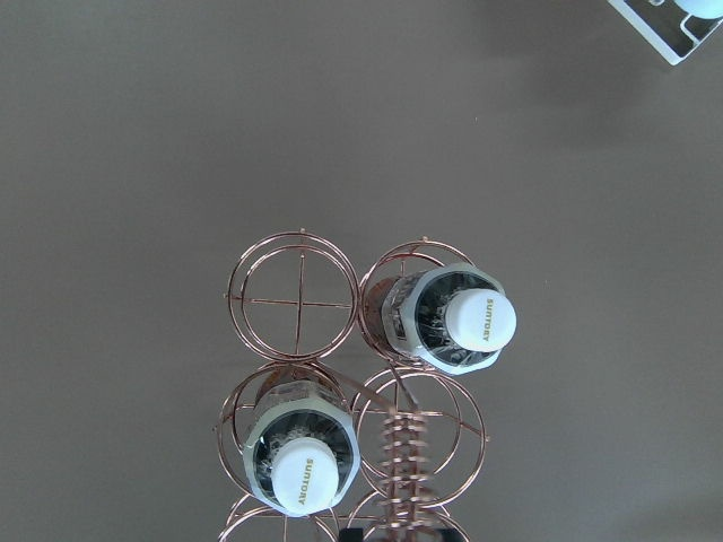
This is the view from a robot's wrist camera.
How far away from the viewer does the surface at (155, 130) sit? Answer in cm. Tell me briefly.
From the lens, the surface at (155, 130) is about 51.4 centimetres away.
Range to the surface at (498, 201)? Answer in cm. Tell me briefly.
Looking through the camera, the surface at (498, 201) is about 52.3 centimetres away.
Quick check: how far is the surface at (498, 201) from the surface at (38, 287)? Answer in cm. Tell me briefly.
A string stretched from the surface at (498, 201) to the surface at (38, 287) would measure 46.3 centimetres.
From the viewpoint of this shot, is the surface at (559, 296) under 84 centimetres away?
yes
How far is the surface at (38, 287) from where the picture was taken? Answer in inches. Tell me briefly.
The depth of the surface at (38, 287) is 20.4 inches.
